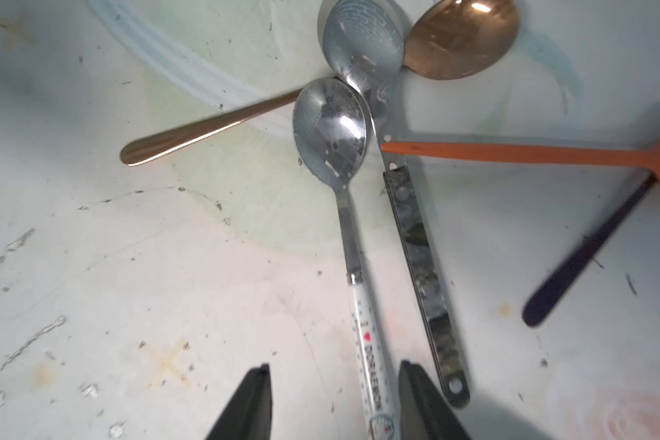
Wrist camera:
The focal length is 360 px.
In a copy of this image mirrored top-to-bottom, is the copper spoon seen at (462, 32) to the left or right of the dark-handled silver spoon seen at (362, 34)?
1) right 2) left

1

To bring the orange spoon seen at (528, 152) into the middle of the view after focusing on the white-handled spoon seen at (369, 331), should I tell the operator to pan left or right?
1) left 2) right

2

If tape were laid horizontally from the left edge of the picture, which would it reach only using more tape, the copper spoon seen at (462, 32) or the dark-handled silver spoon seen at (362, 34)?
1) the dark-handled silver spoon 2) the copper spoon

2

If this photo were printed on clear film and viewed from the back, would the white-handled spoon seen at (369, 331) be on the right or left of the orange spoon seen at (528, 152)?
1) left 2) right

2

Viewing this photo on a small screen that starts at the top and scrolls down, which of the orange spoon seen at (528, 152) or the dark-handled silver spoon seen at (362, 34) comes into view first?
1) the dark-handled silver spoon 2) the orange spoon

1

